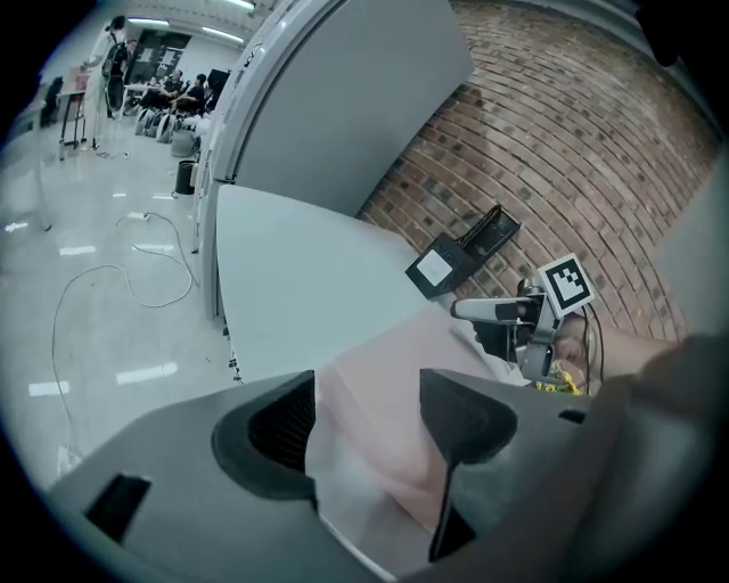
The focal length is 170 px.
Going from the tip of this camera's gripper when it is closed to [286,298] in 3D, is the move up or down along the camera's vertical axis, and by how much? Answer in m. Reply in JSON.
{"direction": "up", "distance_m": 0.043}

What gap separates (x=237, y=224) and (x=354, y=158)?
1.568 ft

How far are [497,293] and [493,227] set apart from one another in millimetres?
213

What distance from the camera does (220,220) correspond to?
0.557ft

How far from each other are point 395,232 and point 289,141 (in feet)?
1.619

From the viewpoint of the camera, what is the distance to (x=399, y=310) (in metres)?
0.278

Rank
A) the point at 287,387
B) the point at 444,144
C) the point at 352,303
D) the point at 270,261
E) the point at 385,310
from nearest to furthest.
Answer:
the point at 287,387 → the point at 270,261 → the point at 352,303 → the point at 385,310 → the point at 444,144

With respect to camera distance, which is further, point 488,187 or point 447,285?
point 488,187

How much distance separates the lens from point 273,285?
6.51 inches

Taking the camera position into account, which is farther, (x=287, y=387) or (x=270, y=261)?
(x=270, y=261)

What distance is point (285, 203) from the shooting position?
29.2 cm

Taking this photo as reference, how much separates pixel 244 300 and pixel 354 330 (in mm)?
118

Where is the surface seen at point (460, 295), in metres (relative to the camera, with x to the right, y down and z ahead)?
(0.327, 0.024, 0.554)

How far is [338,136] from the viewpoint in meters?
0.395

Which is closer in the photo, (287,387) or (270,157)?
(287,387)

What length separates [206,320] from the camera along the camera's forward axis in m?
0.555

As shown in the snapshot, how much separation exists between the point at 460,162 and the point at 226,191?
2.276 ft

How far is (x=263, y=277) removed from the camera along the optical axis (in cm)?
16.3

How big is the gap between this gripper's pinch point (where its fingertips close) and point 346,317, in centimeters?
9.6

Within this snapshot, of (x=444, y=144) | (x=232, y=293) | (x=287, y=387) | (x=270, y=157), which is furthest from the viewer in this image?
(x=444, y=144)

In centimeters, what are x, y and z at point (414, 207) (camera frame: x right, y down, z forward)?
(18.6, -31.7, 62.6)

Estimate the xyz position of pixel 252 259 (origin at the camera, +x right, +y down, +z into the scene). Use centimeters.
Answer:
(-12.6, -3.3, 16.8)

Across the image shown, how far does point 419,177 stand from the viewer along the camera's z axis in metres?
0.591

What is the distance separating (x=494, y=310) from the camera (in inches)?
7.03

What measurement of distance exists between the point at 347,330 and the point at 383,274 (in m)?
0.170

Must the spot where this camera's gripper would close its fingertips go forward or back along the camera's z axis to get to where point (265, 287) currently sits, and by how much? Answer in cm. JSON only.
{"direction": "forward", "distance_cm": 4.8}

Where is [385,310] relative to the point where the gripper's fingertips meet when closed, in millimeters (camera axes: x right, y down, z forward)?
(21, -21, 145)
